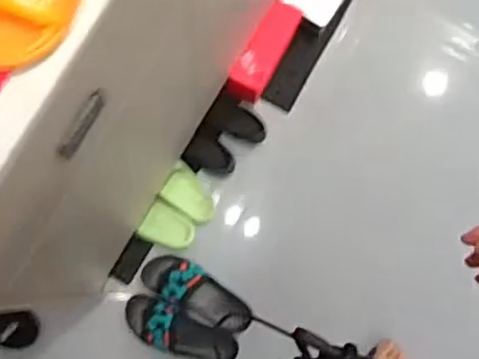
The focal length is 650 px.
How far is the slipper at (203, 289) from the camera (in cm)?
146.3
